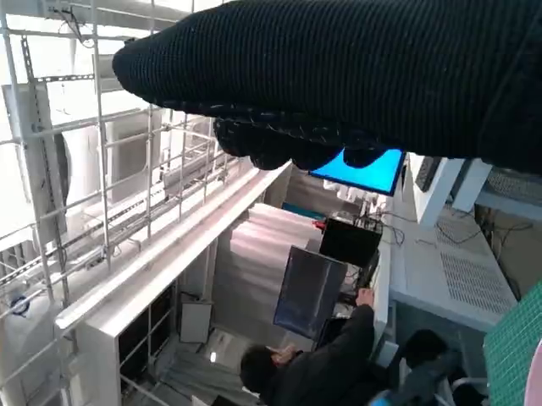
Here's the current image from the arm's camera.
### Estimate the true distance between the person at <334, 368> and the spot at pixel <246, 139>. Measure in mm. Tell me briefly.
I'd say 1291 mm.

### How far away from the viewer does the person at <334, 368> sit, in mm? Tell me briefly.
About 1215 mm from the camera.

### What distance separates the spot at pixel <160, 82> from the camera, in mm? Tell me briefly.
Roughly 76 mm.

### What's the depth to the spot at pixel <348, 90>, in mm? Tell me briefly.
Its depth is about 62 mm.

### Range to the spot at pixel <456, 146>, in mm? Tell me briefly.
The depth is 59 mm.

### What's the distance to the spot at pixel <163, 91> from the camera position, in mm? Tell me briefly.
It's roughly 77 mm from the lens.

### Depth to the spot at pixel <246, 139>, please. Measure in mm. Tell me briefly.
Roughly 105 mm from the viewpoint.

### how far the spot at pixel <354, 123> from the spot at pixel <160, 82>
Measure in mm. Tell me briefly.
That's roughly 44 mm.

